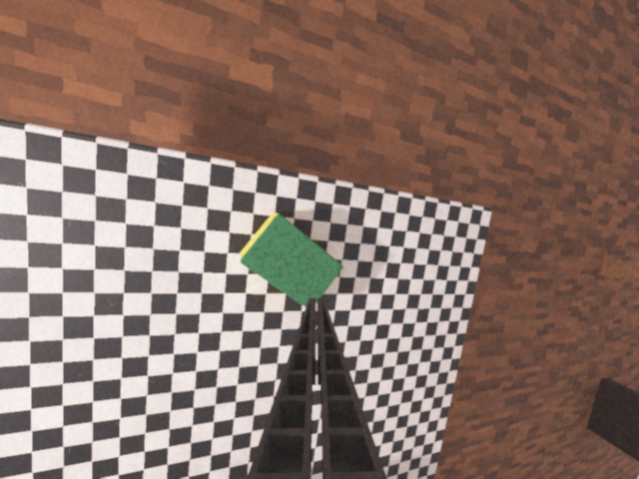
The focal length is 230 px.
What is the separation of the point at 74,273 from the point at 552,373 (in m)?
2.656

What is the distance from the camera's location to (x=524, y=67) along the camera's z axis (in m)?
1.183

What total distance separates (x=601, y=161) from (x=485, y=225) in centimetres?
201.9

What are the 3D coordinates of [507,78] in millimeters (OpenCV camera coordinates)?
(941, -806, 1159)

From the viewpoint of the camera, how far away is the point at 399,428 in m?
0.368

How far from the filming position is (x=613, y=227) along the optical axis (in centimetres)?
168.0

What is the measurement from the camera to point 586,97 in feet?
4.492

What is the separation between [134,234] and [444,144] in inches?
49.30

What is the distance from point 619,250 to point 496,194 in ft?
4.746

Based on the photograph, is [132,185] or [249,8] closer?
[132,185]

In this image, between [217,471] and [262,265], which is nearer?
[262,265]

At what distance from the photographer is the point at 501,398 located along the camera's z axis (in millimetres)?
1566

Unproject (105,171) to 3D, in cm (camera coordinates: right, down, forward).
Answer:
(-18.7, -6.0, 20.2)

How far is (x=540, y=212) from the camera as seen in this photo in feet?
4.582

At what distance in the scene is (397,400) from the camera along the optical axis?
14.05 inches

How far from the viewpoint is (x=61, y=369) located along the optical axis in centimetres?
21.4

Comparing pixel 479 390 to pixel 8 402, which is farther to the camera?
pixel 479 390
